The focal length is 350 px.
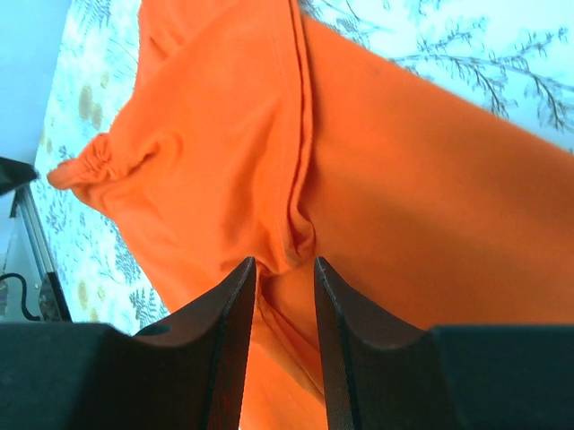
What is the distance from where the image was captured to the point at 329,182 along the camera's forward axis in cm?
16.2

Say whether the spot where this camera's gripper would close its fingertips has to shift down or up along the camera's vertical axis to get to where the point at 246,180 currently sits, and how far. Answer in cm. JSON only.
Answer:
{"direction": "up", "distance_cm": 4.0}

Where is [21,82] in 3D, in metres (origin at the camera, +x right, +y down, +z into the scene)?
(-0.366, -0.188, 0.480)

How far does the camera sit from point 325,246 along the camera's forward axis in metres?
0.164

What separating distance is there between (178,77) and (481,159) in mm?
184

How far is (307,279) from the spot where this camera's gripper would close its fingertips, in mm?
32

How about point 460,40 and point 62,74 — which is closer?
point 460,40

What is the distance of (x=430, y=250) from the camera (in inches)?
5.37

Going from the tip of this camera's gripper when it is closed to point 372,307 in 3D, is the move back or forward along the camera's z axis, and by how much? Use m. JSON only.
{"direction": "back", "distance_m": 0.058}

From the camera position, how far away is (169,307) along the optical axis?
252mm

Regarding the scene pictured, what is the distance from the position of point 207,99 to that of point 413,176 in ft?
0.454

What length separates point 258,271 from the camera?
189mm

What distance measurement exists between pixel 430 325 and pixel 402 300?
0.014m

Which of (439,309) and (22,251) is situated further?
(22,251)

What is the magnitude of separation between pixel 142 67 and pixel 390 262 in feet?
0.851

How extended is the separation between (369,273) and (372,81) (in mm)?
83

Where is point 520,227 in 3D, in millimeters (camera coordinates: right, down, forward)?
(77, 3, 115)

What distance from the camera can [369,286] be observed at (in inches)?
5.95

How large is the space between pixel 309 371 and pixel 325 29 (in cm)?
16.6

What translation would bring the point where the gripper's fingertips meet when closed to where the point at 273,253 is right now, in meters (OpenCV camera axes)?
(-0.006, -0.001, 0.036)

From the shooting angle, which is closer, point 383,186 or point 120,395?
point 120,395

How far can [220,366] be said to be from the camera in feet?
0.231

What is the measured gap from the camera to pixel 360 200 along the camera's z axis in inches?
6.07

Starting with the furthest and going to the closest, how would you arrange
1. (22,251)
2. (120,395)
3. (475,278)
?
(22,251) > (475,278) > (120,395)

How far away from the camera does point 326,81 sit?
0.166 m

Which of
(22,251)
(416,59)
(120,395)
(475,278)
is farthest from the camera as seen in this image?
(22,251)

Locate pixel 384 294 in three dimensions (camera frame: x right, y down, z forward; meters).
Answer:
(0.041, 0.032, 0.147)
